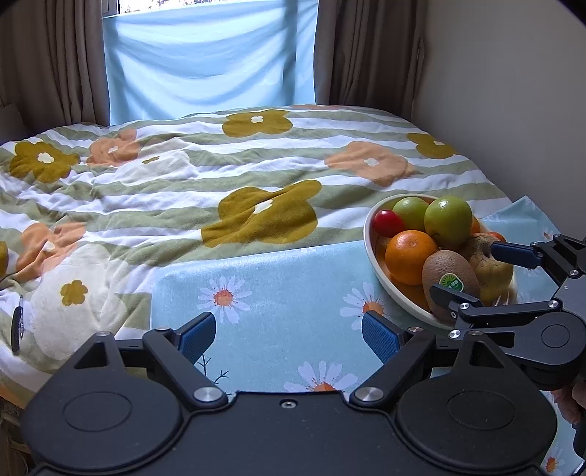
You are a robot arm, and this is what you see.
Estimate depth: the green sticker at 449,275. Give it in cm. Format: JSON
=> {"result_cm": 20.1}
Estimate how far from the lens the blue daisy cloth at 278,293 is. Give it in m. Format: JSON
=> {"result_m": 0.269}
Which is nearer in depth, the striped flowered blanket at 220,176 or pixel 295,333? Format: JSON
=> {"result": "pixel 295,333"}
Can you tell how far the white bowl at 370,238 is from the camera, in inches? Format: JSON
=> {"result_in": 10.8}
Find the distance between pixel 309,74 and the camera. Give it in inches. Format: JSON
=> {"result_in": 50.0}
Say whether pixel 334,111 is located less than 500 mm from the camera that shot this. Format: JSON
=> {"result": false}
